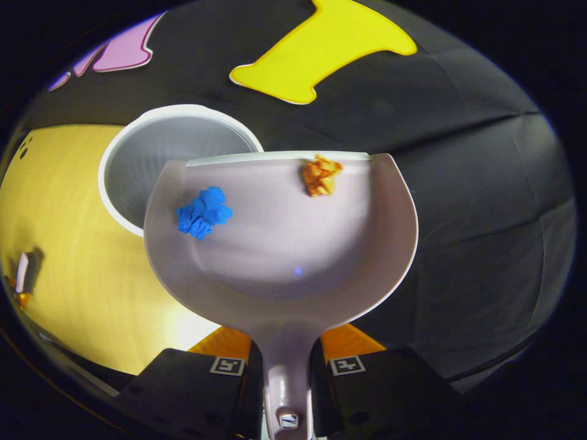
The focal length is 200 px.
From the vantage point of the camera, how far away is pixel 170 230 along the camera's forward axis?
0.454 feet

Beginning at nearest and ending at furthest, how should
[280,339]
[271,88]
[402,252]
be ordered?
[280,339]
[402,252]
[271,88]

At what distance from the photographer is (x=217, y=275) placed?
0.473ft

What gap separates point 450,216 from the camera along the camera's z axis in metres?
0.359

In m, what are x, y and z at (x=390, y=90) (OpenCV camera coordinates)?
(0.161, -0.240, 0.221)

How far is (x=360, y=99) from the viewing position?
253mm

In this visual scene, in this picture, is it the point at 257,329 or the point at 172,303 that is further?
the point at 172,303

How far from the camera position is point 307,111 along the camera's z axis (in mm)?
303

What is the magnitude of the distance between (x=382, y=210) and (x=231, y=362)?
168 mm

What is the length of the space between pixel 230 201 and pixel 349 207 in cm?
10.4

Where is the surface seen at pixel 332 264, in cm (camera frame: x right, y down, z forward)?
(3.2, 4.1, 15.4)

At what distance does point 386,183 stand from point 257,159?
12.0 cm

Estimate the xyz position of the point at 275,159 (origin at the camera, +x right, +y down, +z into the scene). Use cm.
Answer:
(-1.6, -6.2, 16.7)

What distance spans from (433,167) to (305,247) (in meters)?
0.382

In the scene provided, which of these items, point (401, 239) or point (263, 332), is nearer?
point (263, 332)

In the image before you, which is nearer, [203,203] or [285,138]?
[203,203]

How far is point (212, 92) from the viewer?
0.802 feet

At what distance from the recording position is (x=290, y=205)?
16.5 centimetres

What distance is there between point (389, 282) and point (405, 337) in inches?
20.97

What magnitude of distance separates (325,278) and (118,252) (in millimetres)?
397

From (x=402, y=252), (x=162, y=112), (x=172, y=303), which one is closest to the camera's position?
(x=402, y=252)

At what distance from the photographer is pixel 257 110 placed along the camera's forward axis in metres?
0.306

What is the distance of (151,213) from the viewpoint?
4.80 inches
